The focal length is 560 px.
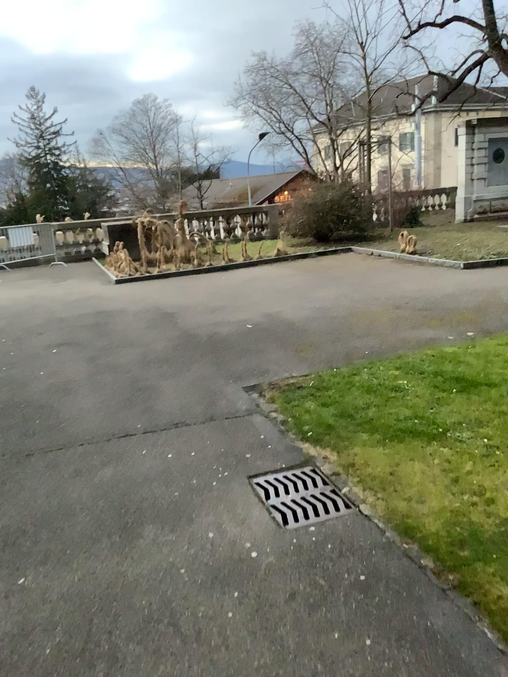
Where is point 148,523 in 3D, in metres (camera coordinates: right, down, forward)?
(-0.50, 0.91, 2.67)

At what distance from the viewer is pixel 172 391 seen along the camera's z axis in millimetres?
4422

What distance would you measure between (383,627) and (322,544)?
0.50 m

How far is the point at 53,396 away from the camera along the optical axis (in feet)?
14.4

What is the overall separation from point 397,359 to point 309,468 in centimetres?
187

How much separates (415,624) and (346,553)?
17.3 inches

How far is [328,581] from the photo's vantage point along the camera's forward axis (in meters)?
2.19

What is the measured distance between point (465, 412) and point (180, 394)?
207 centimetres

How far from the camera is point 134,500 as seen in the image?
9.44 ft

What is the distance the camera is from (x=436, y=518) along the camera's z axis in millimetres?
2502

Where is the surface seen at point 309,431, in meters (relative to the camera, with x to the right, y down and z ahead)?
(0.36, 0.63, 3.56)

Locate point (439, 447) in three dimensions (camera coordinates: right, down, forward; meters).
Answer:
(1.03, 0.64, 3.12)

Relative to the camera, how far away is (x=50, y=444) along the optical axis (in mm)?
3572

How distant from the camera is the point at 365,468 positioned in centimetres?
301

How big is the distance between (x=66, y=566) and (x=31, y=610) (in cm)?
26

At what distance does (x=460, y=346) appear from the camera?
4883 mm

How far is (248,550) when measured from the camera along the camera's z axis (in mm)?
2430

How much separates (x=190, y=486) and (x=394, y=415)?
141 cm
